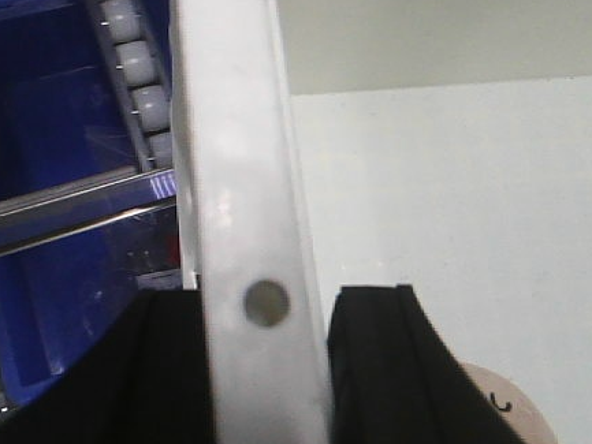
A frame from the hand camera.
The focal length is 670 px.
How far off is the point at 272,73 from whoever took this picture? Approximately 3.6 in.
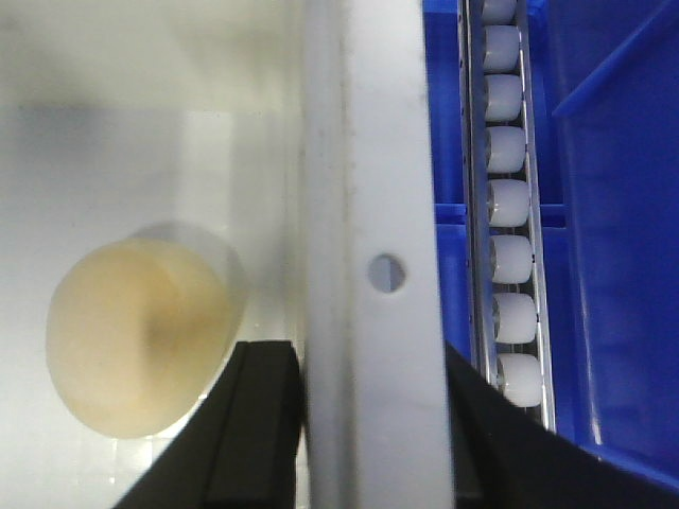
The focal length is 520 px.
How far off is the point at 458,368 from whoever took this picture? Approximately 3.7 in.
